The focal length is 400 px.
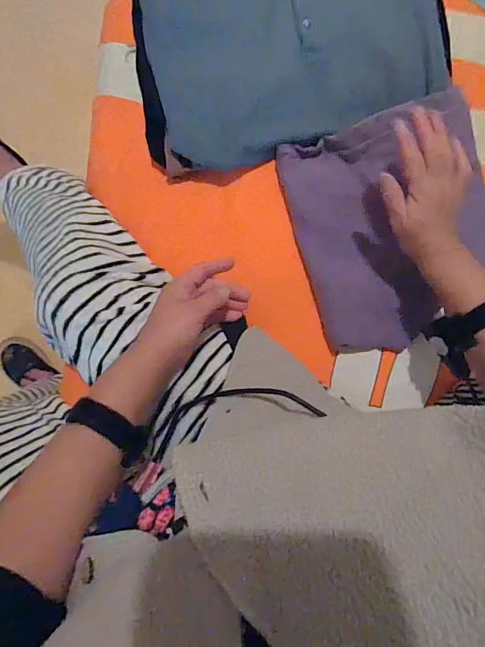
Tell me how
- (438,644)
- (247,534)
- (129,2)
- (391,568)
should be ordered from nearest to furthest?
(438,644) < (391,568) < (247,534) < (129,2)

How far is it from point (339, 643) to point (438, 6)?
667 millimetres

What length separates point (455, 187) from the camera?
0.413 m

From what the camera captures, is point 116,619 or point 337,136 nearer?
point 116,619

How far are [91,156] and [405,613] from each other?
2.093ft

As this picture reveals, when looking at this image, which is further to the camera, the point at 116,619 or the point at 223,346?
the point at 223,346

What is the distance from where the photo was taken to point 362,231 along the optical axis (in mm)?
495

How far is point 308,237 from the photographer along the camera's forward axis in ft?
1.643

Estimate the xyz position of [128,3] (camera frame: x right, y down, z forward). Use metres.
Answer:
(-0.162, -0.456, 0.532)

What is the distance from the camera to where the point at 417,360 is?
519 mm

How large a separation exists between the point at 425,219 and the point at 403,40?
0.869 ft

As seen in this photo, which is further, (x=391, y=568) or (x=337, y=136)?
(x=337, y=136)

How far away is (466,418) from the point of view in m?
0.225

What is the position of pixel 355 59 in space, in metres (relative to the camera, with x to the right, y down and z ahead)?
(0.147, -0.345, 0.476)

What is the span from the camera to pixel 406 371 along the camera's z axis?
52.4cm

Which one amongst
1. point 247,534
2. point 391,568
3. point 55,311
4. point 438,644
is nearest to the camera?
point 438,644

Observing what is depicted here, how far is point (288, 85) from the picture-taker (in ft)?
1.586

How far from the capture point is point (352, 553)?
20.0 centimetres

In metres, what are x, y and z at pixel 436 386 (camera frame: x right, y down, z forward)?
(0.256, 0.079, 0.515)

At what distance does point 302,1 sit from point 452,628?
0.614 meters

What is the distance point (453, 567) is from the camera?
0.178 m

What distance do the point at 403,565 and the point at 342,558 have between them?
0.028m
